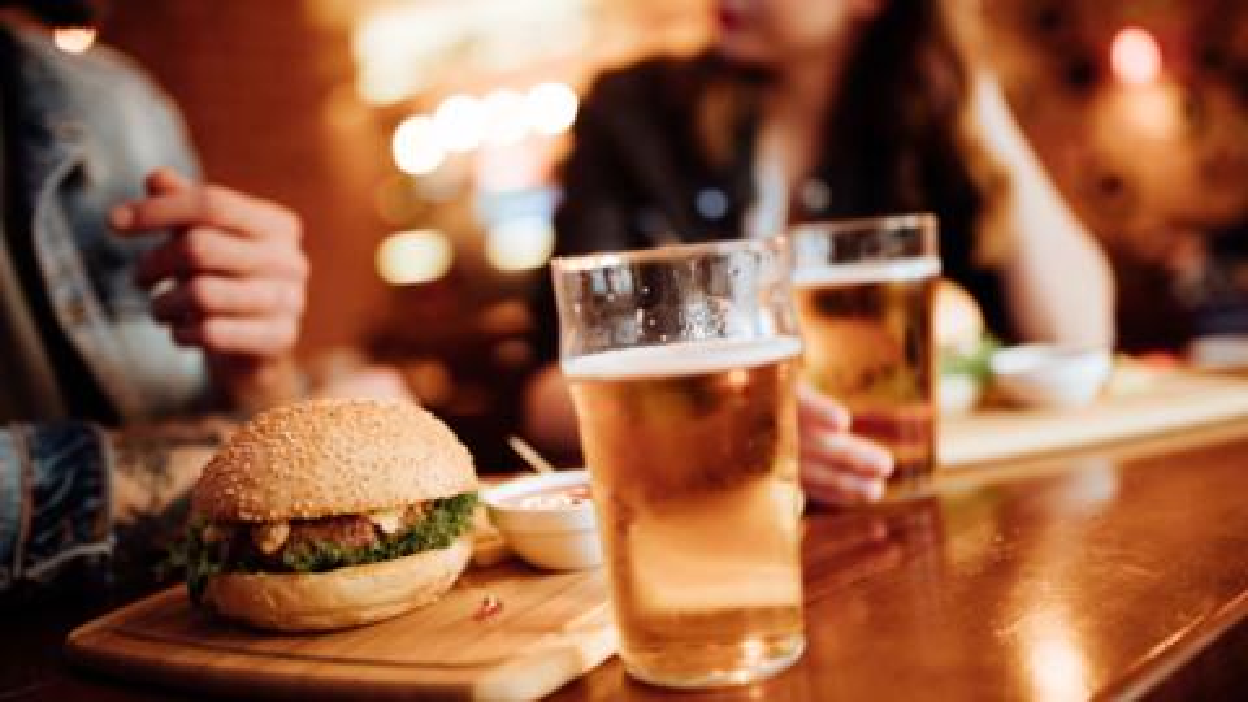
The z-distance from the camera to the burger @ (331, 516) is 66.8 cm.
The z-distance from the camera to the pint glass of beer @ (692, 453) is 58.3 cm.
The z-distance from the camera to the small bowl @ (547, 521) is 70.6 cm.
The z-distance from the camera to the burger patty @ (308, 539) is 66.5 cm.
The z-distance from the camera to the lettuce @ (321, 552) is 66.0 cm.
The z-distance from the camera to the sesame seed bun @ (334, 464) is 66.9 cm.
